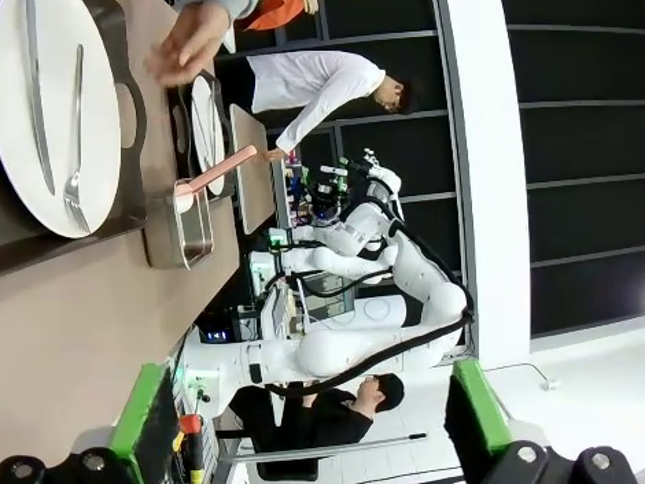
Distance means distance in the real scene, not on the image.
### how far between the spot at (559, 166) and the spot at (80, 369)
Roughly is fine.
Somewhere around 523cm.

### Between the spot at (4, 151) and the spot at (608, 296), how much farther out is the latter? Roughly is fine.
Depth difference is 485cm.

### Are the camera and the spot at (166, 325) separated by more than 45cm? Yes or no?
Yes.

